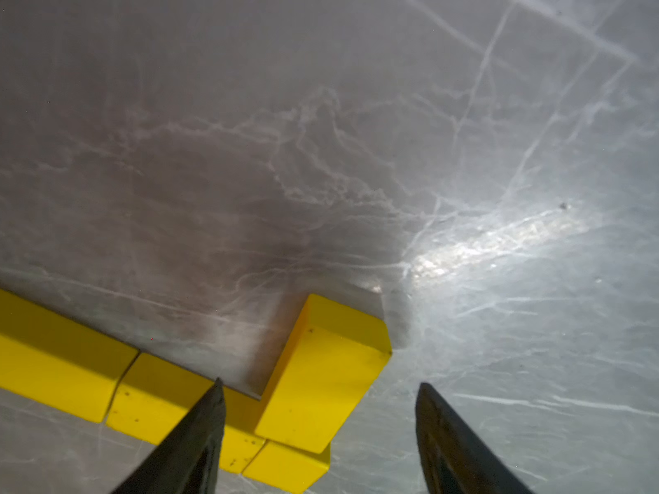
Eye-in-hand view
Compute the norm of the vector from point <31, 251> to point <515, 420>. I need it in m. 0.20 m
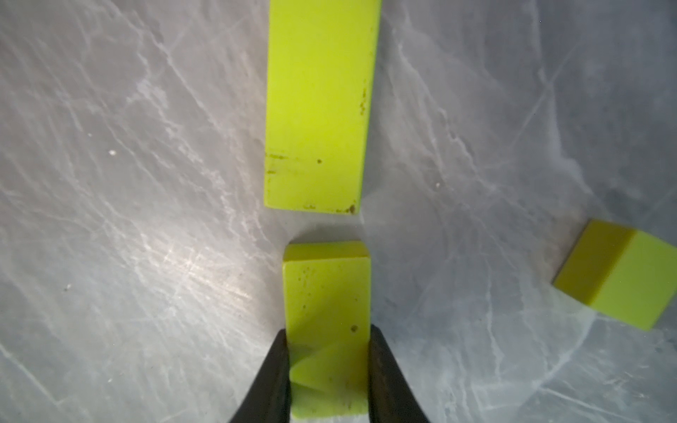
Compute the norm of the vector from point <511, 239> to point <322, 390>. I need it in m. 0.09 m
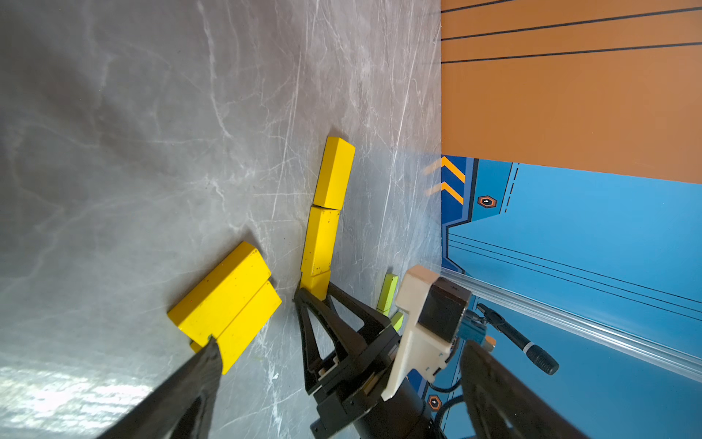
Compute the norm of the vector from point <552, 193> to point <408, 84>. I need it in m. 0.42 m
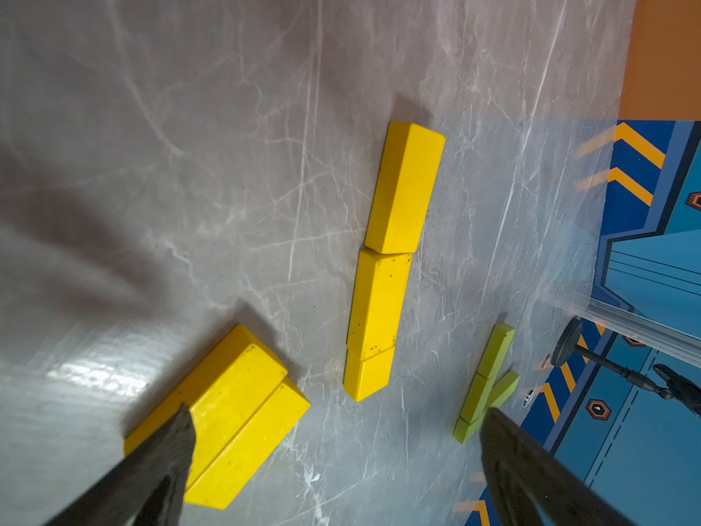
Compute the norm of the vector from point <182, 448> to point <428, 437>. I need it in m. 0.31 m
